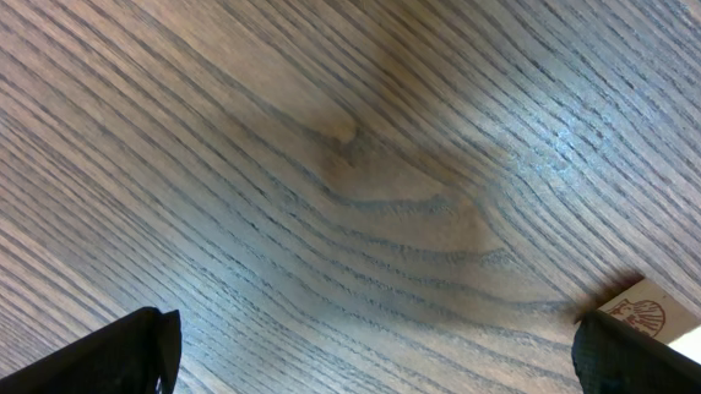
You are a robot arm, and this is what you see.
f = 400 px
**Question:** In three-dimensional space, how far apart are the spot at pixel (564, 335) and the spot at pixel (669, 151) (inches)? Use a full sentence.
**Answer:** A straight line from the spot at pixel (564, 335) to the spot at pixel (669, 151) would be 3.0 inches long.

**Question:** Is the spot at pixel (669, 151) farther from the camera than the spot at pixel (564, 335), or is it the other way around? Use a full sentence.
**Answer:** Given the spot at pixel (669, 151) and the spot at pixel (564, 335), the farther one from the lens is the spot at pixel (564, 335).

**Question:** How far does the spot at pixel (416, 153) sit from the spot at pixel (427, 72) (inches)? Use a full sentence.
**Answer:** The segment joining the spot at pixel (427, 72) and the spot at pixel (416, 153) has a length of 1.1 inches.

